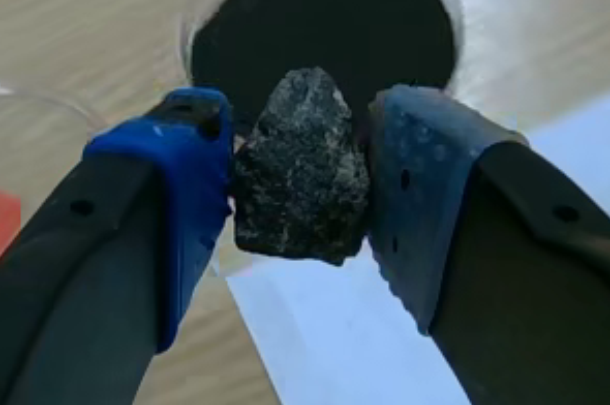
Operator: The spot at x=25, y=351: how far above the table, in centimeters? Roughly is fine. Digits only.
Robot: 15
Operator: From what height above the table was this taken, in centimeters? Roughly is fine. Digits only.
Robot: 23
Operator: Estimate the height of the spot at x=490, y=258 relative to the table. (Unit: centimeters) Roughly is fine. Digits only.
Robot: 12
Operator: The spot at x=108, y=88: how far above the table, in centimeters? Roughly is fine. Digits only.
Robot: 0
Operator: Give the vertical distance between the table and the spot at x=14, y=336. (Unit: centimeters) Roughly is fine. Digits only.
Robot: 15
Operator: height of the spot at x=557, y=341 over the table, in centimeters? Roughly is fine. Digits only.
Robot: 13
